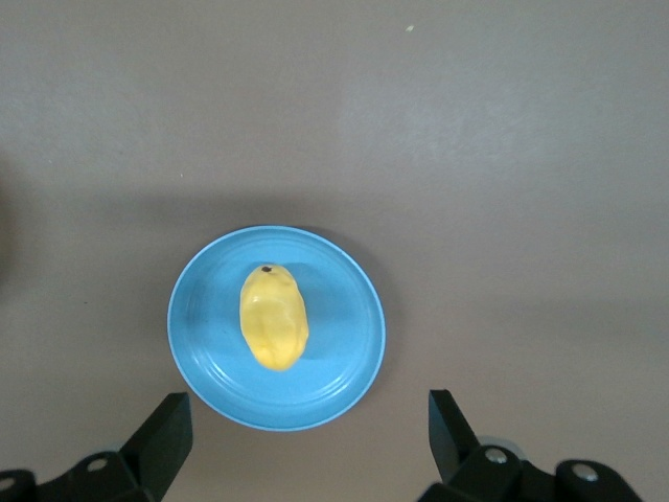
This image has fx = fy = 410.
Give the 3D distance separating the plate at column 344, row 314 and pixel column 463, row 445. Give it in metres. Return JSON.

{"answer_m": 0.260}

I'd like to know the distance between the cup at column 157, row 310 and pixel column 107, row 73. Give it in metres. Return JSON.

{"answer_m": null}

Report the depth difference of pixel column 374, row 425 with respect to pixel column 631, row 172. Give it in metres. Return JSON.

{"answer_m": 0.063}

